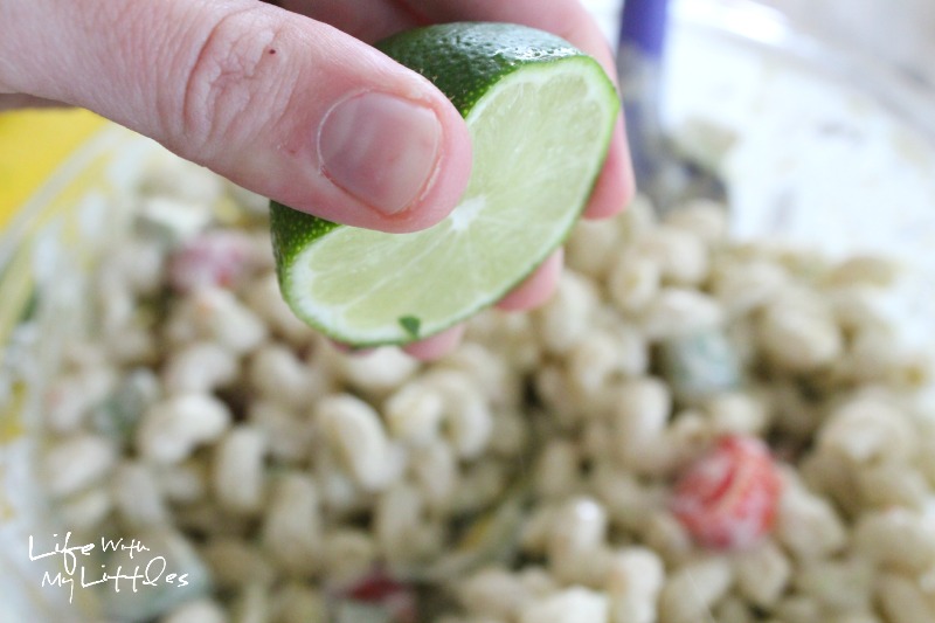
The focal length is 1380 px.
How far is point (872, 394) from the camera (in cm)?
23.4
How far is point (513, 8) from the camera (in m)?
0.202
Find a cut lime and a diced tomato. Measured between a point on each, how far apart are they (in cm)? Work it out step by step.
Cut lime: pixel (498, 206), depth ≈ 17.9 cm
Diced tomato: pixel (729, 493), depth ≈ 21.5 cm
Offset in the image plane ≈ 5.6 cm
Depth offset = 21.5 - 17.9 = 3.6 cm
Total distance = sqrt(offset in the image plane^2 + depth offset^2) = sqrt(5.6^2 + 3.6^2) = 6.7 cm
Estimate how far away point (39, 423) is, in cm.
23.1
